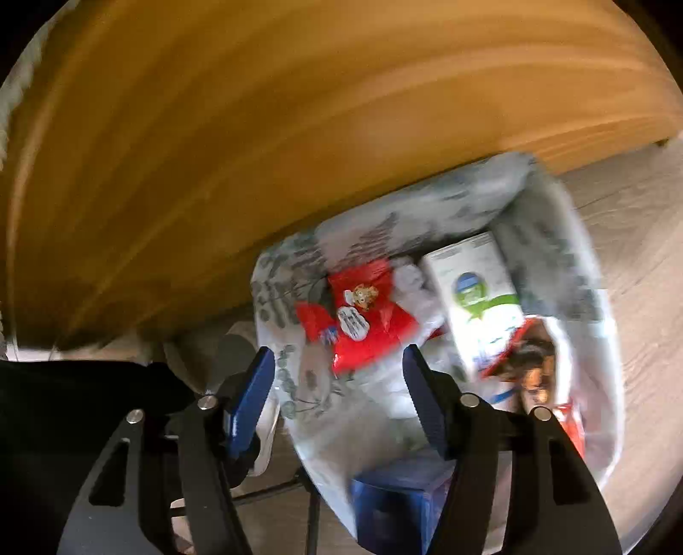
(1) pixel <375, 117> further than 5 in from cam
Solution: No.
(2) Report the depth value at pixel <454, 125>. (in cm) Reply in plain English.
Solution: In camera coordinates, pixel <454, 125> has a depth of 9.6 cm.
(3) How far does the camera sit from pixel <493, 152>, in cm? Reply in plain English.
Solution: Pixel <493, 152> appears at a camera distance of 12.4 cm.
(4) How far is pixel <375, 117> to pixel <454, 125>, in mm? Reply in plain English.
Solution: Pixel <375, 117> and pixel <454, 125> sit about 41 mm from each other.
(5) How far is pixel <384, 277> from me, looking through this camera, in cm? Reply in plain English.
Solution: The z-distance from the camera to pixel <384, 277> is 20.7 cm.
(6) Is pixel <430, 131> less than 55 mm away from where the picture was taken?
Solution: No.
